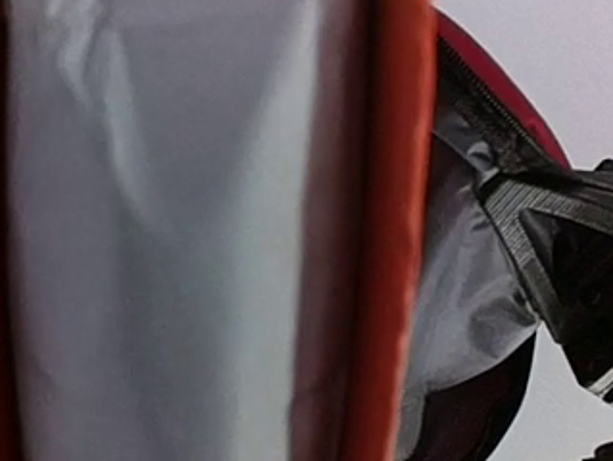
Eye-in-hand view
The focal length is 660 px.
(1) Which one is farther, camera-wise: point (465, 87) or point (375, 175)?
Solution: point (465, 87)
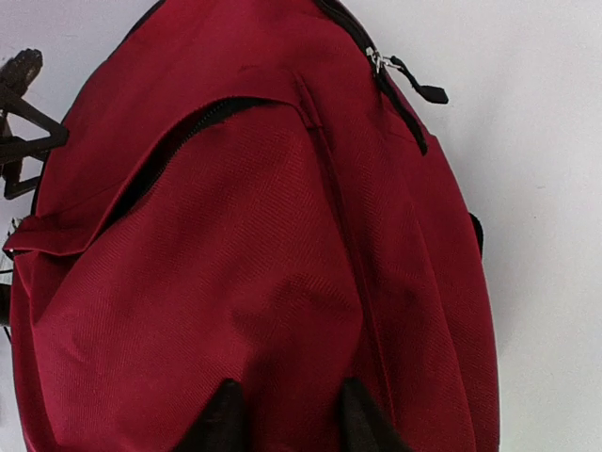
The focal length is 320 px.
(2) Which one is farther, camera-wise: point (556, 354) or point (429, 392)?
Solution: point (556, 354)
